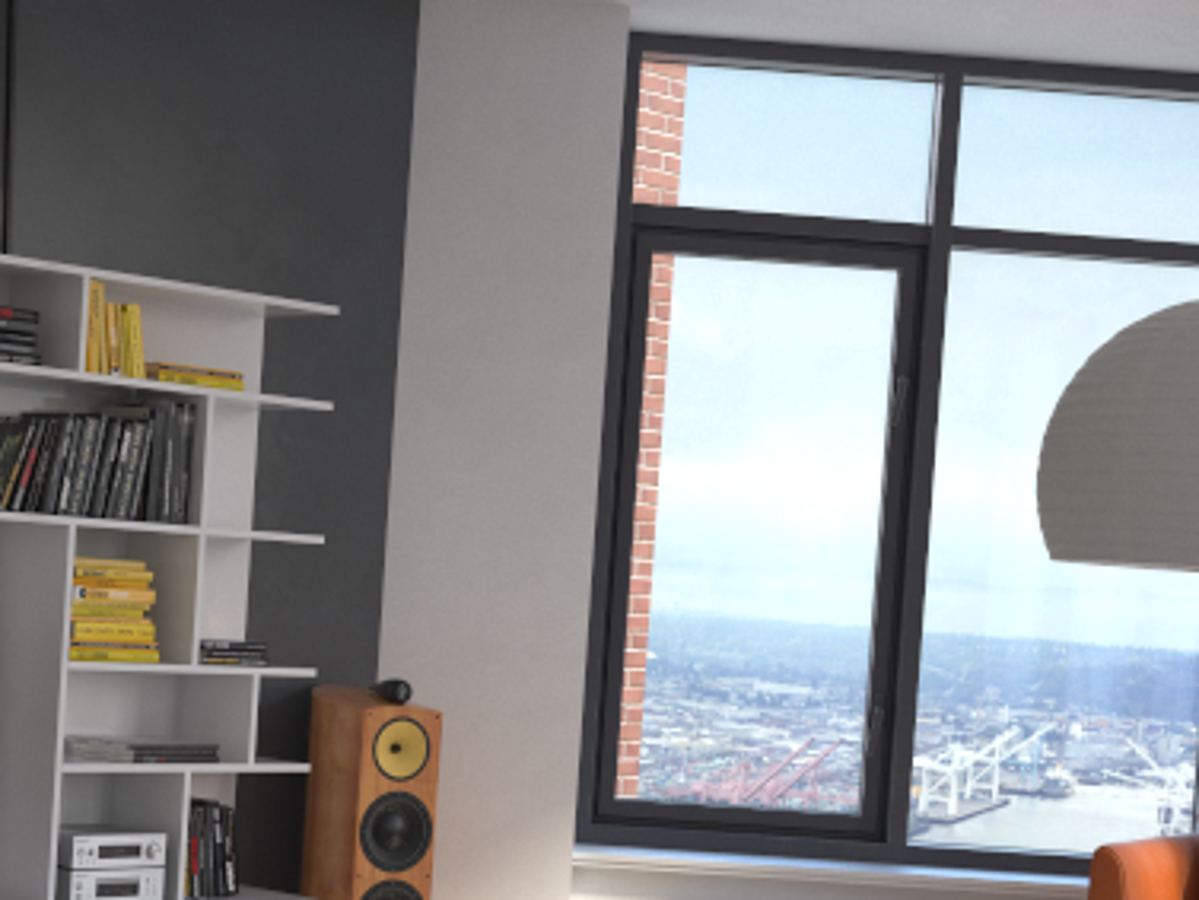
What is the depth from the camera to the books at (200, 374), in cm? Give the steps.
Edge pixels: (144, 370), (243, 381)
Actual span across the view ≈ 25.5 cm
Span in pixels = √((243 - 144)² + (381 - 370)²) = 100 px
Focal length ≈ 2820 px
Distance = focal length × actual span / span in pixels = 2820 × 25.5 / 100 = 719.1 cm
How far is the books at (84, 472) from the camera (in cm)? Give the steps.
Edge pixels: (85, 415), (85, 517)
Actual span across the view ≈ 25.1 cm
Span in pixels = 517 - 415 = 102 px
Distance = focal length × actual span / span in pixels = 2820 × 25.1 / 102 = 693.9 cm
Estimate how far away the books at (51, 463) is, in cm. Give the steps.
Edge pixels: (57, 411), (41, 513)
Actual span across the view ≈ 25.3 cm
Span in pixels = √((57 - 41)² + (513 - 411)²) = 103 px
Distance = focal length × actual span / span in pixels = 2820 × 25.3 / 103 = 692.7 cm
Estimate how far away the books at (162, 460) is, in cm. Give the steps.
Edge pixels: (152, 397), (152, 521)
Actual span across the view ≈ 31.5 cm
Span in pixels = 521 - 397 = 124 px
Distance = focal length × actual span / span in pixels = 2820 × 31.5 / 124 = 716.4 cm
